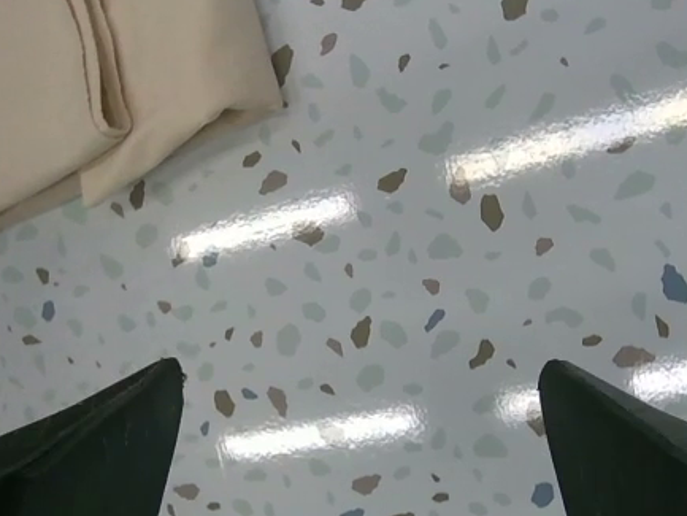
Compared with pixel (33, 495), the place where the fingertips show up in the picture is higher.
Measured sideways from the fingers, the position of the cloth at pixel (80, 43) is 174 mm to the left.
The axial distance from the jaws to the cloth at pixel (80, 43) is 280 mm.
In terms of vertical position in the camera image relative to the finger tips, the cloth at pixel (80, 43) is further up.
